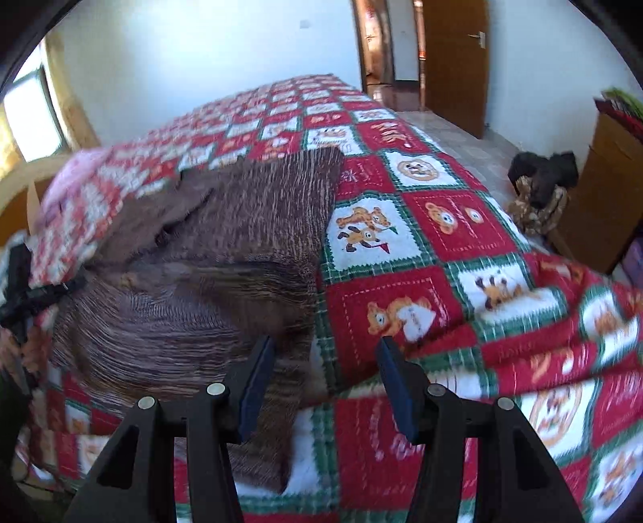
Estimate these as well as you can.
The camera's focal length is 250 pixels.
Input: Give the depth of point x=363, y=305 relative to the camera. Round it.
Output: Close to 17 cm.
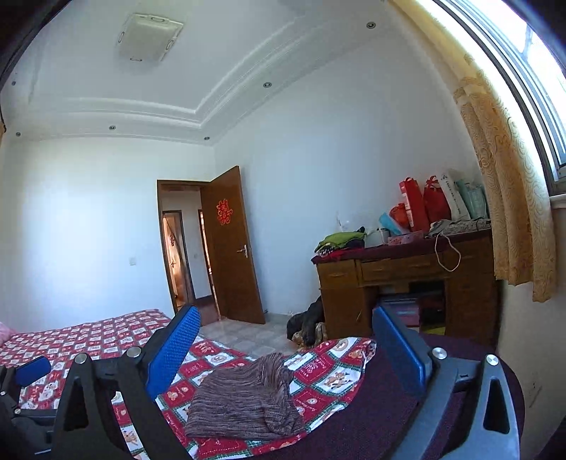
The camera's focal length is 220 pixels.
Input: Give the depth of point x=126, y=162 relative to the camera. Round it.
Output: Close to 217 cm.
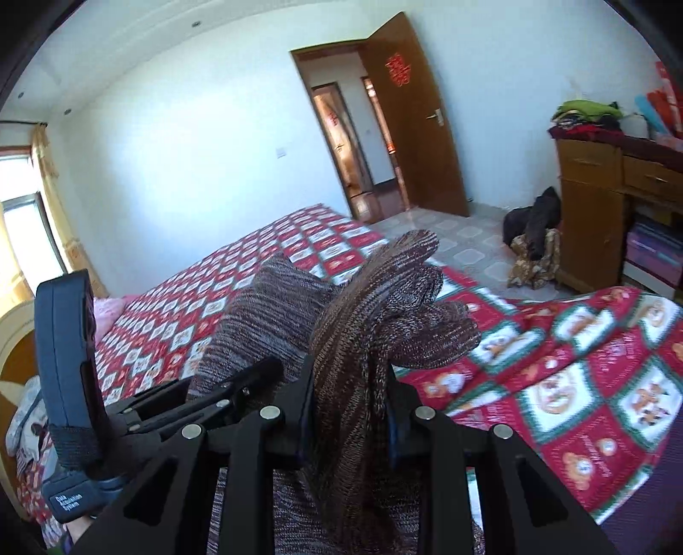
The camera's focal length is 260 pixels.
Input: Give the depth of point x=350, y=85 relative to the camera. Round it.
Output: Close to 322 cm.
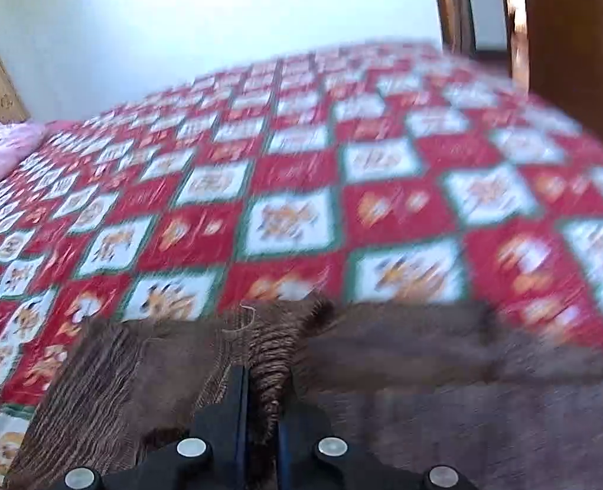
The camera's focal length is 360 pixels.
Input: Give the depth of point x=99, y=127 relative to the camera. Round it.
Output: Close to 97 cm.
